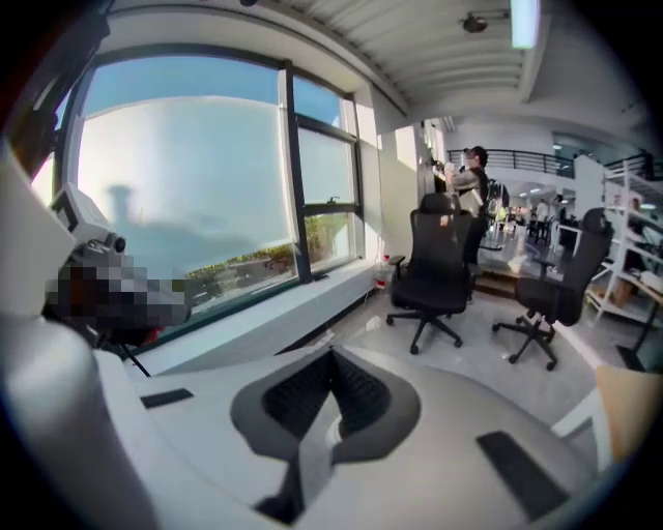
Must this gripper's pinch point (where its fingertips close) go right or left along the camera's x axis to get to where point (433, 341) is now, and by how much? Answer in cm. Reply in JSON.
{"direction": "right", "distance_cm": 81.5}

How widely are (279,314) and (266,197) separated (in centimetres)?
88.6

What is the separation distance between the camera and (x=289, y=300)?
1170 mm

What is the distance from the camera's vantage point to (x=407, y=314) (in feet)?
4.13

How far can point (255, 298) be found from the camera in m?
1.14

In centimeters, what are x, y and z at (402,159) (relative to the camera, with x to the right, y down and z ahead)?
(69.3, -106.8, 131.0)

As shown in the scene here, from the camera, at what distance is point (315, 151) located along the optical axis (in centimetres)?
127.7

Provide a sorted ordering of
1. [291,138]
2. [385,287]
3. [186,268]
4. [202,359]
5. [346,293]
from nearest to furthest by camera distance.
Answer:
[202,359]
[186,268]
[291,138]
[346,293]
[385,287]

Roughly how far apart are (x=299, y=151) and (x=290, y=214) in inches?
21.30

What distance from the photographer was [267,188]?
1097mm

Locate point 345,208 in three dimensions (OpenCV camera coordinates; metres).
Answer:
(0.139, -0.651, 1.683)

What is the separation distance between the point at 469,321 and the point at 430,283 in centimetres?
67.8

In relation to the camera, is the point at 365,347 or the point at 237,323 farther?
the point at 365,347

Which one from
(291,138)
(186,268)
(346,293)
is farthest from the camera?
(346,293)

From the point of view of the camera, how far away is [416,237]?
1.25 m

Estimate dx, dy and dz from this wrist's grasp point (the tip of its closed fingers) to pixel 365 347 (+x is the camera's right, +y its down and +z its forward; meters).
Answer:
(0.257, 0.576, 1.023)

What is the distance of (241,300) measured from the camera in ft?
3.58

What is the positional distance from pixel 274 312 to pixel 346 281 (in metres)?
0.70

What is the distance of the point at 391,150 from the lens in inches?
53.24

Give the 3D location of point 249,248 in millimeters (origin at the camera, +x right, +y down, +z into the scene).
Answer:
(-638, -136, 1104)

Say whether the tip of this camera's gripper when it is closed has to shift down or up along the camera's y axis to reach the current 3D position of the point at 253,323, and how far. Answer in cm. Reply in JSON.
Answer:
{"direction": "down", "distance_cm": 31.5}

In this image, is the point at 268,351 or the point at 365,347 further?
the point at 365,347

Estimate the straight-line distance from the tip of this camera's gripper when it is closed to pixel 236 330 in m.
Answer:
1.01

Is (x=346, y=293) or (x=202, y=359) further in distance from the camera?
(x=346, y=293)

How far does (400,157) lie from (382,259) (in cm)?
109.2

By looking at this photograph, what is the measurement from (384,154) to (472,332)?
1.93 metres

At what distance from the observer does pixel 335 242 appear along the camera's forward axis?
1.82m
